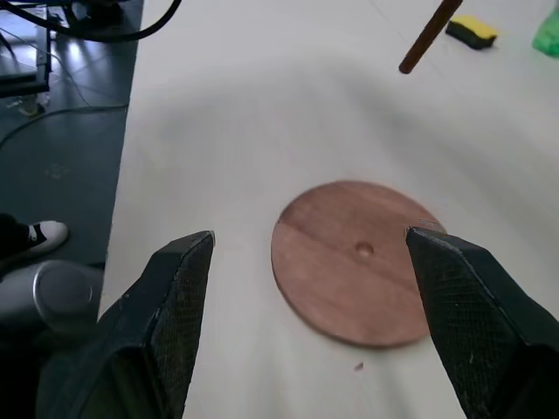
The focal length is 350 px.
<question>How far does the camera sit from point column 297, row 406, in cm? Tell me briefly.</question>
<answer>Point column 297, row 406 lies at roughly 19.7 centimetres from the camera.</answer>
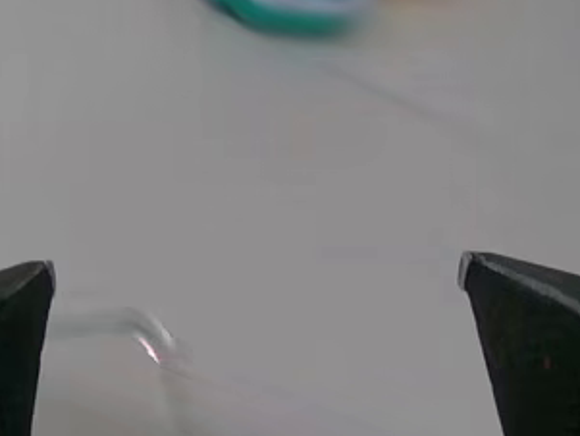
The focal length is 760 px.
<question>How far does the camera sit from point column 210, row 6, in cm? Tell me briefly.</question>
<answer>Point column 210, row 6 lies at roughly 32.5 centimetres from the camera.</answer>
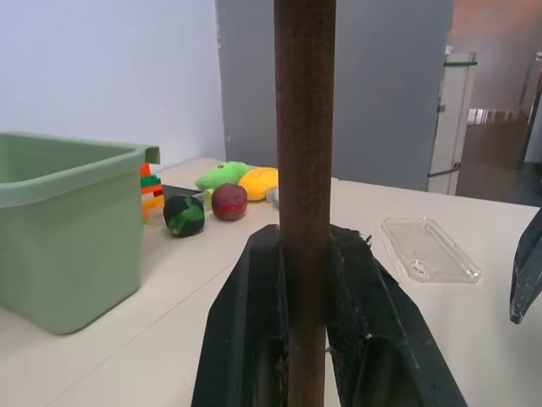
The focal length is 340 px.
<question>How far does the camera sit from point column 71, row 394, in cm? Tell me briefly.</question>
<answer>Point column 71, row 394 lies at roughly 24.2 centimetres from the camera.</answer>
